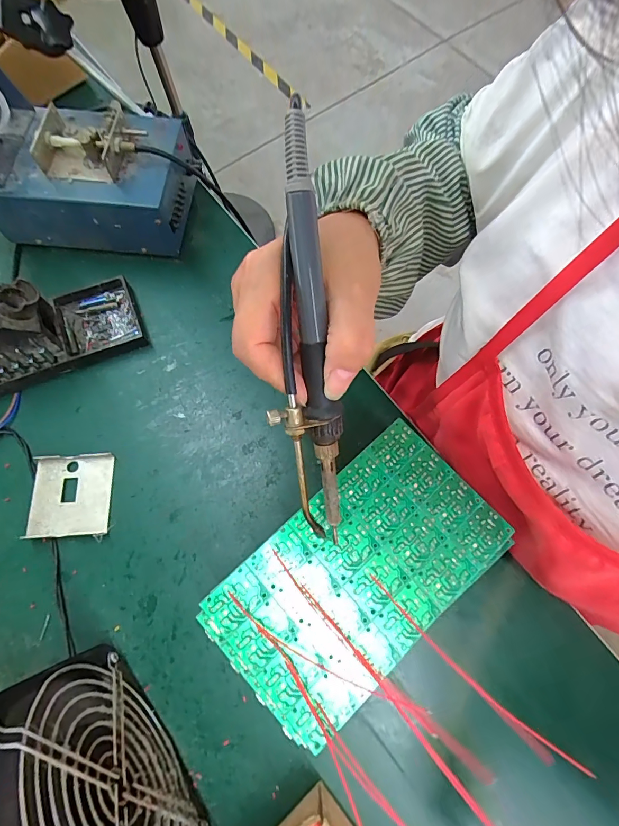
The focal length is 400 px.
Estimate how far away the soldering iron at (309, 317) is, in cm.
19.4
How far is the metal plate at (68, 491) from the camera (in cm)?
33.8
